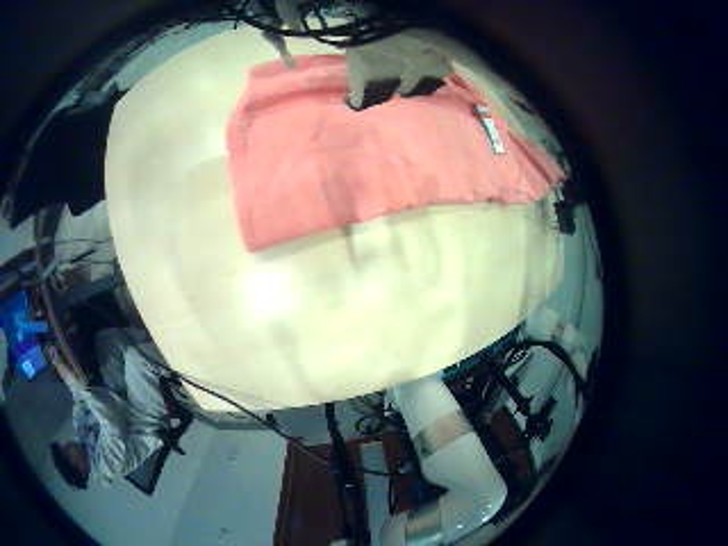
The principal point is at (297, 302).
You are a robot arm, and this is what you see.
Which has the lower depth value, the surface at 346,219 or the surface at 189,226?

the surface at 346,219

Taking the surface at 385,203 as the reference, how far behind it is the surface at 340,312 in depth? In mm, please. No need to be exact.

65 mm

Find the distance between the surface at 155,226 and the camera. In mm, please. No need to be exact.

170 mm

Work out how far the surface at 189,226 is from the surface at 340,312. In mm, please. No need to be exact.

205 mm

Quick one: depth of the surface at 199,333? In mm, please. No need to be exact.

222 mm

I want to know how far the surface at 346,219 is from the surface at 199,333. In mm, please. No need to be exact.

235 mm

